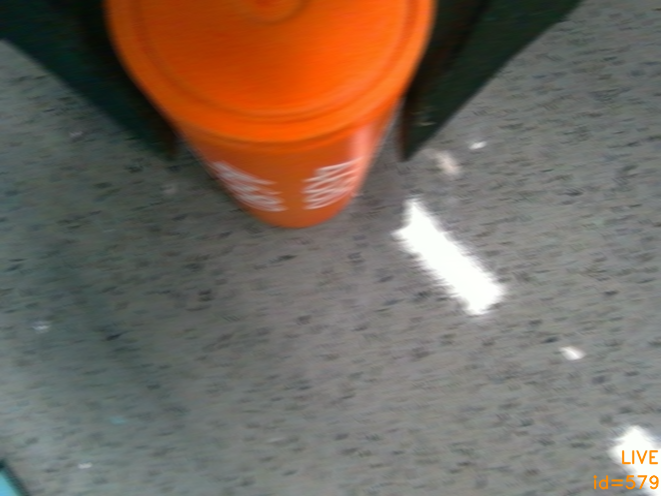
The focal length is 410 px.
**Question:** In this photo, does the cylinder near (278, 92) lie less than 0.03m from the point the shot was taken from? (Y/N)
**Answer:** N

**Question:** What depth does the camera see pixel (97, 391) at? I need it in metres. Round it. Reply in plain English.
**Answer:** The z-distance from the camera to pixel (97, 391) is 0.12m.

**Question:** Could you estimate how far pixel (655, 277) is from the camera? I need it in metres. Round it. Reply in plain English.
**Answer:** The camera is separated from pixel (655, 277) by 0.13m.

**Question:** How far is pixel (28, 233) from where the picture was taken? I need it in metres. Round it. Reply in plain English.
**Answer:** From where the picture was taken, pixel (28, 233) is about 0.13m away.

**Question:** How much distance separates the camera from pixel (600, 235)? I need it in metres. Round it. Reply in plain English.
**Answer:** The photo places pixel (600, 235) at a depth of 0.13m.

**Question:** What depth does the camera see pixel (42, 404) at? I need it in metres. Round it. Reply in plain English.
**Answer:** In camera coordinates, pixel (42, 404) has a depth of 0.12m.

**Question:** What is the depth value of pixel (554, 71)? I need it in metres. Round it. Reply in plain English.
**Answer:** Pixel (554, 71) is at a depth of 0.14m.

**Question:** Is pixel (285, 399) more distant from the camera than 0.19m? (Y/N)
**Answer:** N

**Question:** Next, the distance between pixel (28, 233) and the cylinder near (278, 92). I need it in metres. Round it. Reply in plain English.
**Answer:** As the crow flies, pixel (28, 233) to the cylinder near (278, 92) is 0.12m.

